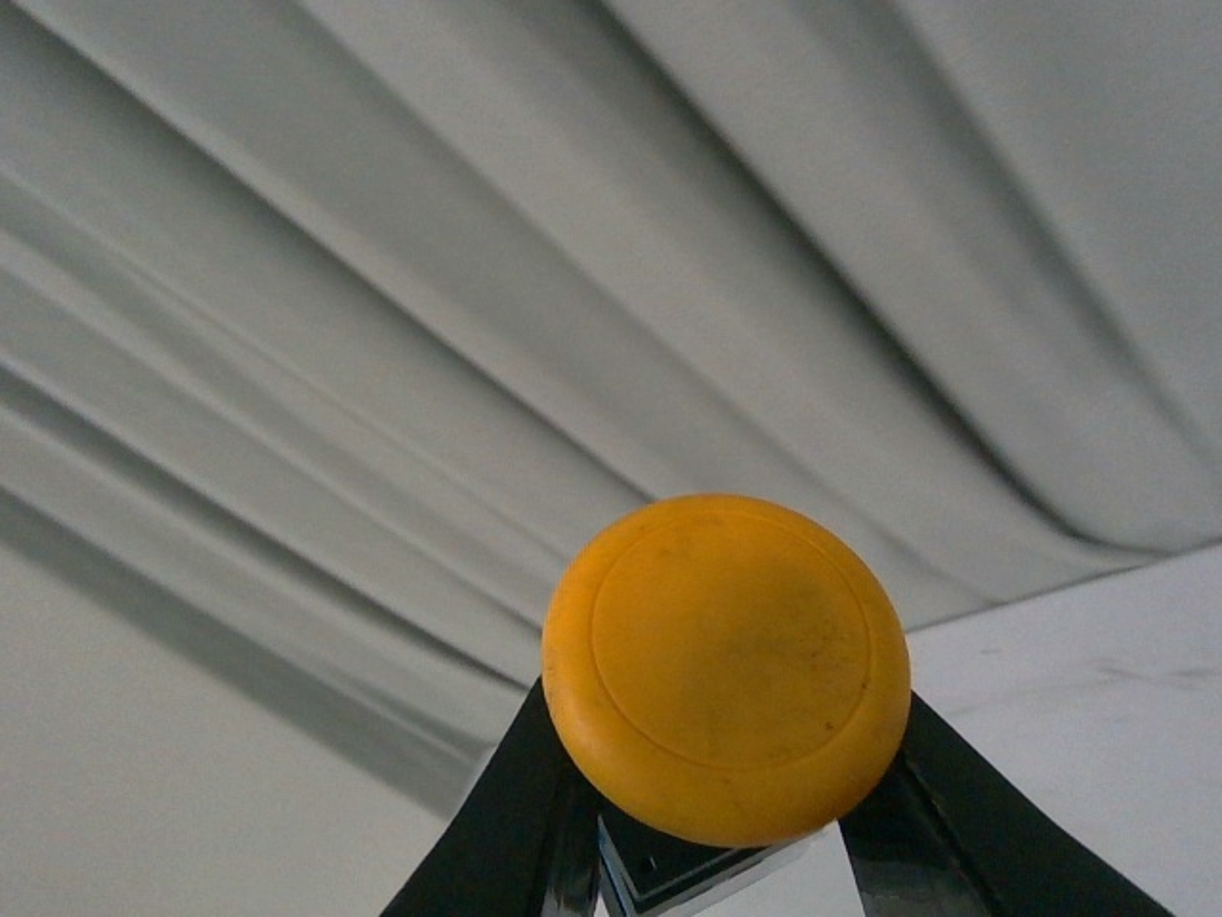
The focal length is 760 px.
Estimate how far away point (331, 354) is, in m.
0.413
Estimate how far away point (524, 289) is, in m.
0.354
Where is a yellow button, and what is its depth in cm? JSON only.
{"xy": [728, 688], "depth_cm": 6.9}
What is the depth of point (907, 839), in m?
0.073
